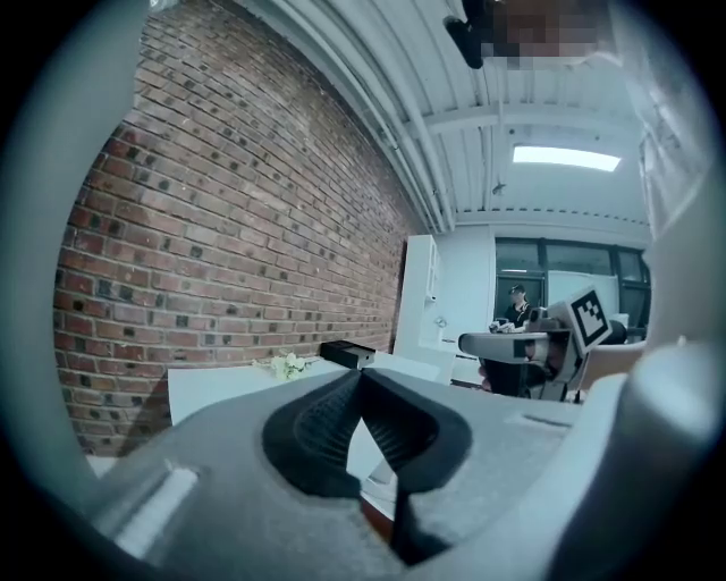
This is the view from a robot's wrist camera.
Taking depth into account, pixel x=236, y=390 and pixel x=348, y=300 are 83.0 centimetres apart.
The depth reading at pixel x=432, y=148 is 123.6 centimetres.
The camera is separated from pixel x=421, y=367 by 100.6 centimetres.
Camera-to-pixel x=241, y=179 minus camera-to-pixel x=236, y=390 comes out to 10.2 centimetres.
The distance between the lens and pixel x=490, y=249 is 243.5 centimetres.
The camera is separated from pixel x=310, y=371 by 71.3 centimetres.
